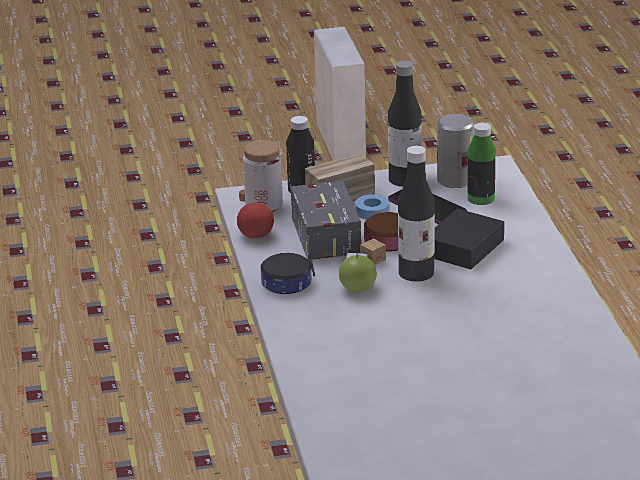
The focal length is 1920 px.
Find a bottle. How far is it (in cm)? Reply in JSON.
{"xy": [402, 123], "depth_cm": 343.0}
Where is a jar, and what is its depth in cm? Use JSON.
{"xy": [263, 174], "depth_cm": 337.4}
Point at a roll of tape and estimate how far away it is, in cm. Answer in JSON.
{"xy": [371, 205], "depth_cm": 342.4}
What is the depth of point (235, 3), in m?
5.991
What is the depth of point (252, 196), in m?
3.402
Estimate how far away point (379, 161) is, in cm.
502.3
